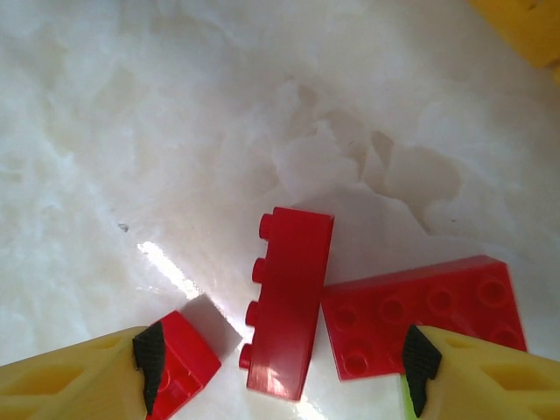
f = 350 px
Tell me if the flat red plate at <420, 311> is nearer to the camera than 8 cm. Answer yes or no.
No

How far apart are point <445, 269> and point <66, 31> in real space, point to point?
19.9 cm

Let me know whether the red brick at <289, 302> is farther from the camera than 20 cm. Answer yes or no.
No

Nearer to camera: point <316, 151>, or point <445, 269>?
Point <445, 269>

Depth estimate for point <66, 31>, please.
16.4 cm

Distance, the red brick at <289, 302> to point <117, 122>?
11.6 cm

which one closer to camera, point <534, 294> or point <101, 175>?
Point <534, 294>

